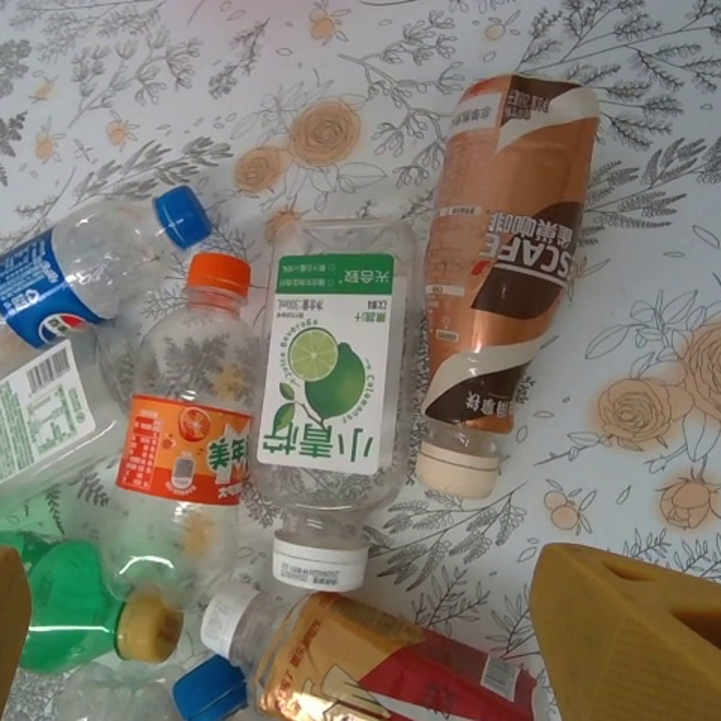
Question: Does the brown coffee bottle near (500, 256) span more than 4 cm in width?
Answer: yes

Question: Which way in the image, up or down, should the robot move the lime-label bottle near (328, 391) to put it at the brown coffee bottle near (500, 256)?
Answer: up

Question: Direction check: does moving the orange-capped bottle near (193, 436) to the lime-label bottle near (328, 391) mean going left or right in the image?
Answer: right

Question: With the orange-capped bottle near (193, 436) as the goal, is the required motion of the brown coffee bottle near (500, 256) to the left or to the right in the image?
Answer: left

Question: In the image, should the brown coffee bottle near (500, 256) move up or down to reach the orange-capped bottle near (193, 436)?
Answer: down

